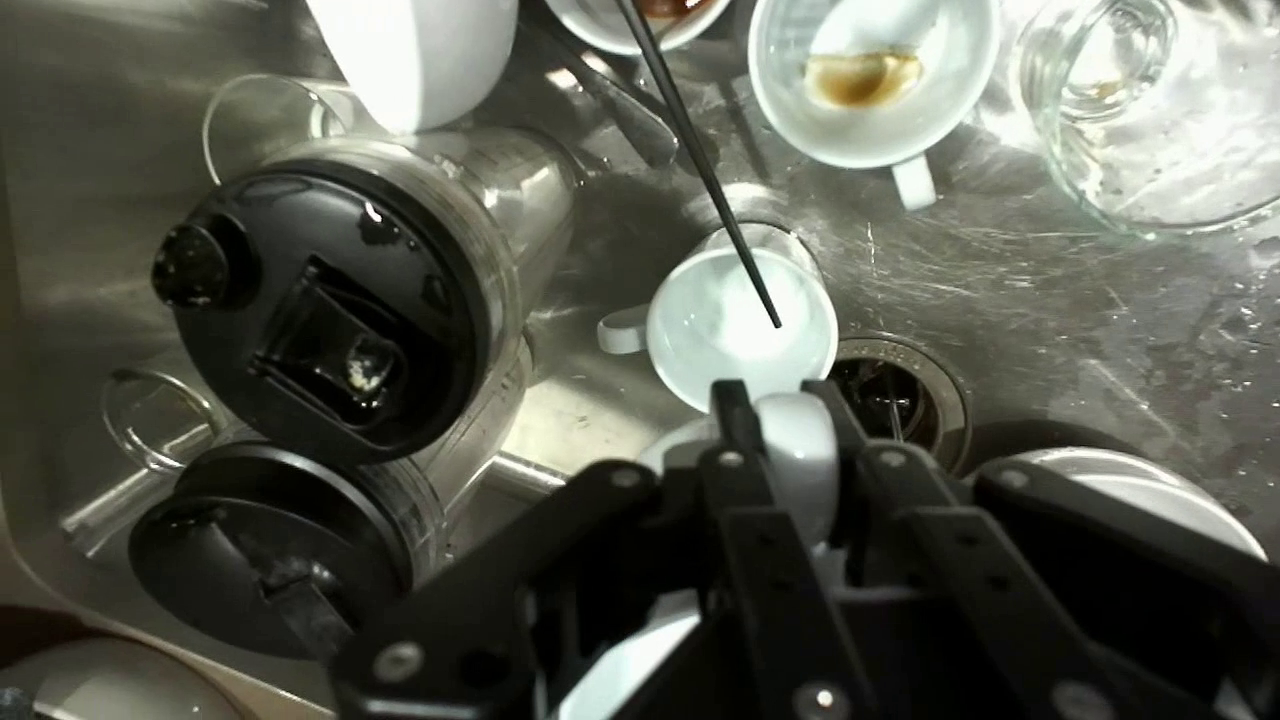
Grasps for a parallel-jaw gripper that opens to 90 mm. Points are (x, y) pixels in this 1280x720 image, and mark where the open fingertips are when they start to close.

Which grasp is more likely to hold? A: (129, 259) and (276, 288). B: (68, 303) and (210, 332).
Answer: A

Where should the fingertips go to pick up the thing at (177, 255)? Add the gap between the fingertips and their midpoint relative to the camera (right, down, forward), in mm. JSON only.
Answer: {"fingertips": [[137, 266], [270, 278]], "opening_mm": 39, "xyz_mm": [-125, -26, 209]}

